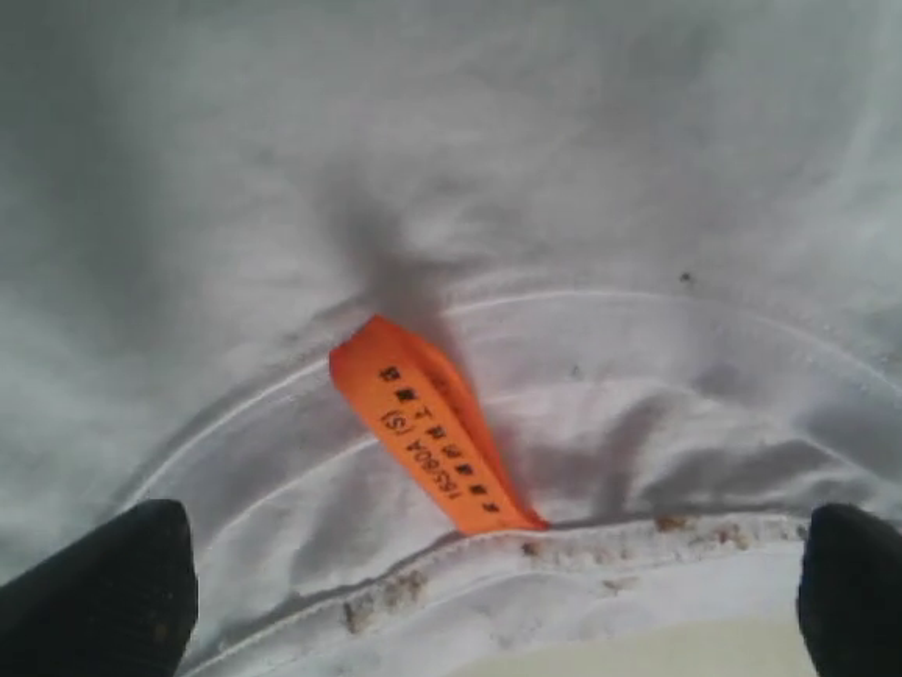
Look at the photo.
how far is the orange neck tag near (x=429, y=423) off the gripper centerline, left or right in centimeters?
Answer:
Centering the tool tip on the orange neck tag near (x=429, y=423) calls for a sideways translation of 1.0 cm to the left.
The neck collar near (x=623, y=548) - right of the hand or not? (Y/N)
Answer:
Y.
How far above or below the gripper's pointing line does the neck collar near (x=623, y=548) sit in the in-hand camera in centimeters?
Answer:
In the eye-in-hand camera, the up/down gap between the gripper's aim and the neck collar near (x=623, y=548) is 1.3 cm down.
how far is the neck collar near (x=623, y=548) in front of gripper along the direction its pointing
Give it in centimeters.
Answer:
The neck collar near (x=623, y=548) lies ahead of the gripper tips, along the gripper axis, by 1.8 cm.
